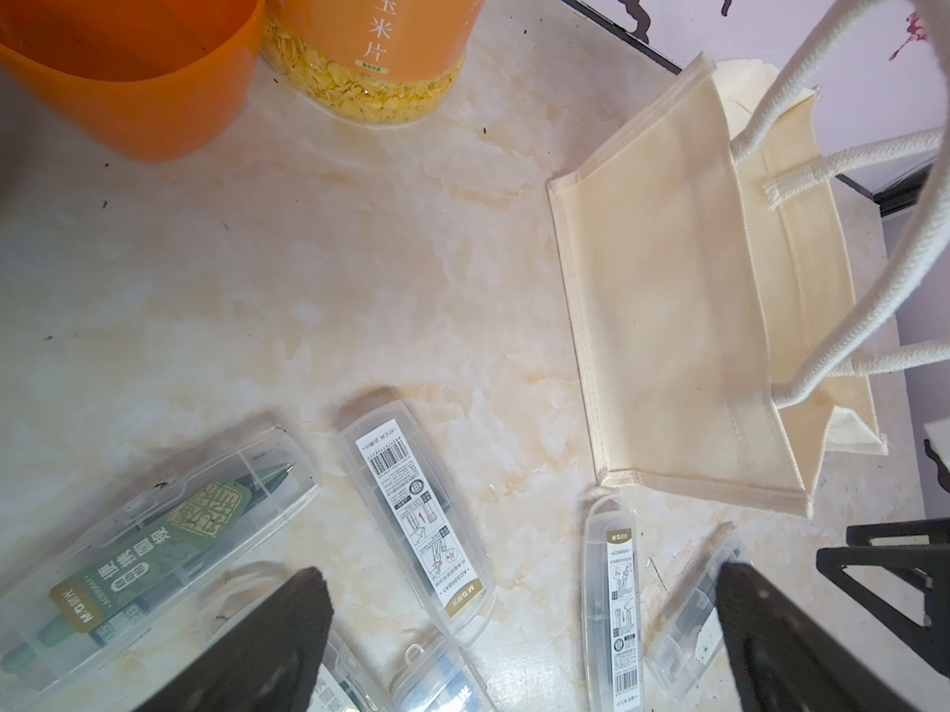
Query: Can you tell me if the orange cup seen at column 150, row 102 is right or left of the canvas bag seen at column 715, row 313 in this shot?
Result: left
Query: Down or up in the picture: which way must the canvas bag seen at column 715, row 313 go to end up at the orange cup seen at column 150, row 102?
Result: up
